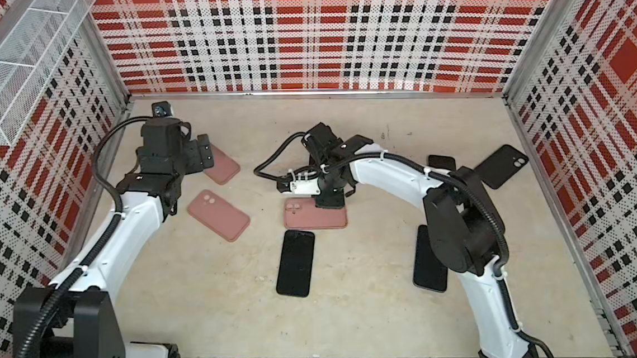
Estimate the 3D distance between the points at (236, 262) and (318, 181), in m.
0.257
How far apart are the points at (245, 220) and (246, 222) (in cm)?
0.4
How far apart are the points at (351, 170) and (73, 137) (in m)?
0.727
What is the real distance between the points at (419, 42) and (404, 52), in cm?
5.2
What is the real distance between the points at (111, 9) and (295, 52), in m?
0.494
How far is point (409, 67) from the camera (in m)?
1.231
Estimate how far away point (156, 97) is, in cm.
128.1
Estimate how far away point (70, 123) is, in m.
1.009
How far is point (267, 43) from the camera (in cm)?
115.6
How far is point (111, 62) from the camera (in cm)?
116.2
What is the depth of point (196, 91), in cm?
127.9
